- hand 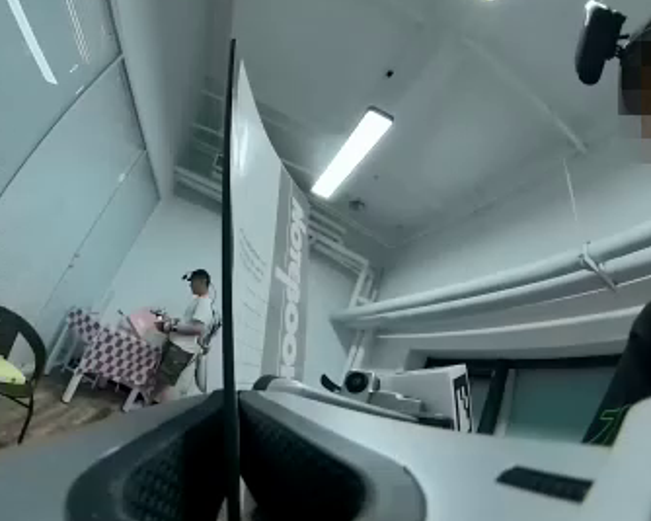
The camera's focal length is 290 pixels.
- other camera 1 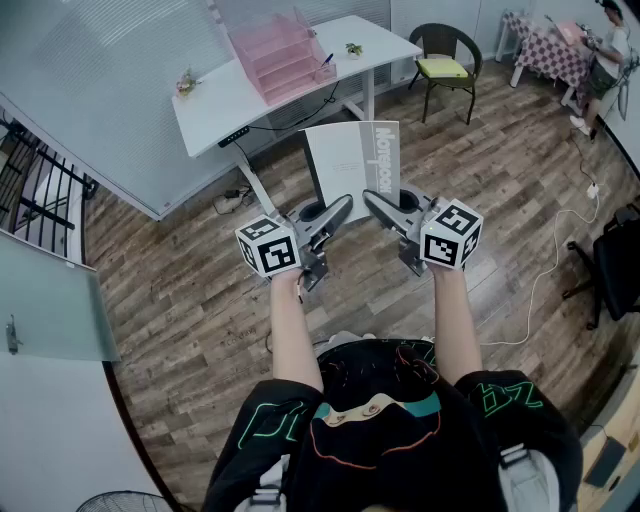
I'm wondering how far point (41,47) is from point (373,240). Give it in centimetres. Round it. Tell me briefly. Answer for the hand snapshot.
roughly 398 cm
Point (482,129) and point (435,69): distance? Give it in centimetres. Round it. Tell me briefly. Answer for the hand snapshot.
It's about 66 cm.
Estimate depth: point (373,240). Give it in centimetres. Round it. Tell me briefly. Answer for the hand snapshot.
It's 416 cm away.
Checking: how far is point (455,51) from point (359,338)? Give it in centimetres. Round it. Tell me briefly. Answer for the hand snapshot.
315 cm or so.
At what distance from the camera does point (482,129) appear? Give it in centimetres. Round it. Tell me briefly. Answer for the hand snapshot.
237 cm or so.
